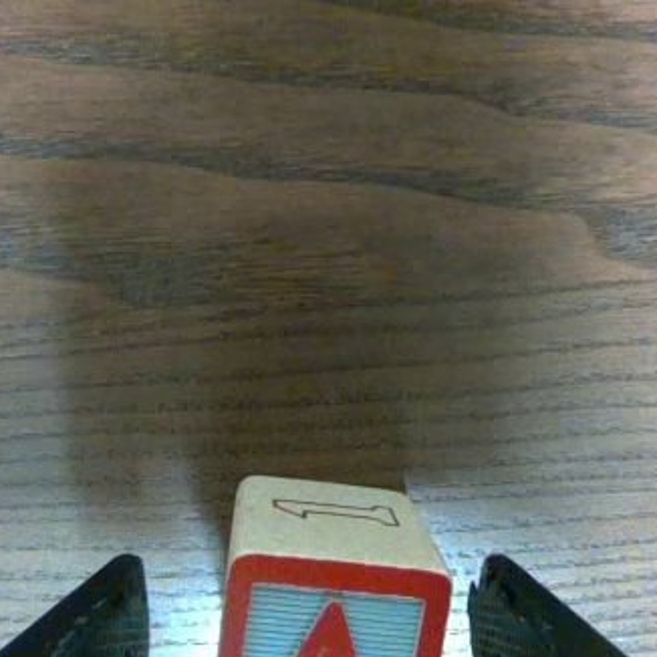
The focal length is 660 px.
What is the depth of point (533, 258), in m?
0.109
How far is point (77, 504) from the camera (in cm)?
11.1
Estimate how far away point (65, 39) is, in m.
0.100
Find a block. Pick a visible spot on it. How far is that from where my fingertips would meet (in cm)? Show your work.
Where the fingertips would meet: at (298, 595), depth ≈ 9.5 cm
Block: at (337, 587), depth ≈ 8.4 cm
Ahead = object depth − fingertip depth = 8.4 − 9.5 = -1.1 cm
Right of the fingertips ≈ 0.5 cm
Down from the fingertips ≈ -0.5 cm
Distance = √(ahead² + right² + down²) = √((-1.1)² + 0.5² + (-0.5)²) = 1.3 cm
